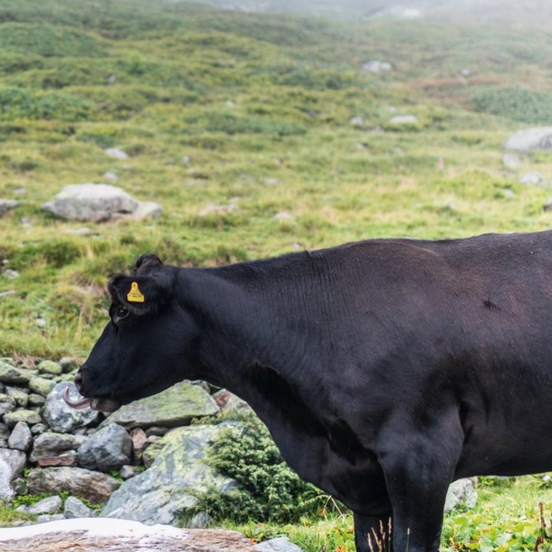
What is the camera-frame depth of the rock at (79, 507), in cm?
966.4
